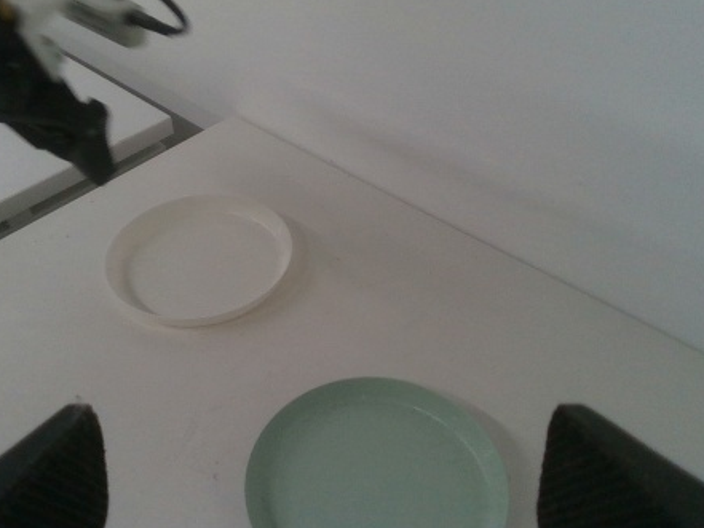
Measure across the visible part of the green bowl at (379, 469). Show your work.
True size ~ 18.5 cm
Opposite edges: (248, 466), (505, 466)
Apparent size = 505 - 248 = 257 px
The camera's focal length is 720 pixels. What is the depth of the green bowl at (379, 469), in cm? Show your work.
Depth = focal length * true size / apparent size = 720 * 18.5 / 257 = 51.8 cm
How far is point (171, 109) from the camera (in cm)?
102.8
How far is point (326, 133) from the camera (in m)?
0.811
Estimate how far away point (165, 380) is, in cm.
61.4
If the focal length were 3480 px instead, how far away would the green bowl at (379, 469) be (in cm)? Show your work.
Depth = focal length * true size / apparent size = 3480 * 18.5 / 257 = 250.5 cm
